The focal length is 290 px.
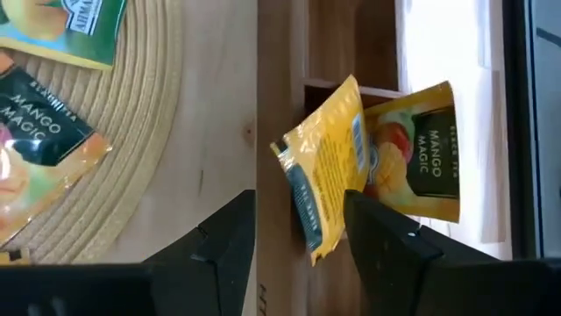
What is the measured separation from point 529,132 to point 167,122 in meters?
0.329

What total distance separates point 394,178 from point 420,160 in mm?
20

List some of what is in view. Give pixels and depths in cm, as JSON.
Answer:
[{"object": "yellow sachet", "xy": [324, 171], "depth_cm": 12.3}]

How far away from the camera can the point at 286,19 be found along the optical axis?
0.153 meters

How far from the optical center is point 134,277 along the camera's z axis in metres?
0.035

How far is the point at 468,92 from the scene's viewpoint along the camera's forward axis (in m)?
0.272

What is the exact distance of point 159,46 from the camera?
0.161m

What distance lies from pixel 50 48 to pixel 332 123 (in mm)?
138

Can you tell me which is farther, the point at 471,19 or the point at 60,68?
the point at 471,19

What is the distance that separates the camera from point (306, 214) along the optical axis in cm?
11.7

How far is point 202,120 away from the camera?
0.556 ft

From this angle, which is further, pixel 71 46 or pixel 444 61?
pixel 444 61

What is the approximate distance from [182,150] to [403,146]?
0.404 ft

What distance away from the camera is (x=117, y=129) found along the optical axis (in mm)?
150

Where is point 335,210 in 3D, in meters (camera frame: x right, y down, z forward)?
(0.026, 0.024, 0.131)

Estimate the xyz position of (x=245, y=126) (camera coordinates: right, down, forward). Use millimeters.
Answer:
(-21, -20, 180)

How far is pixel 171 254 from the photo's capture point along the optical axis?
0.061 m

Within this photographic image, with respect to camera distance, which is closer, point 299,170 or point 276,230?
point 299,170
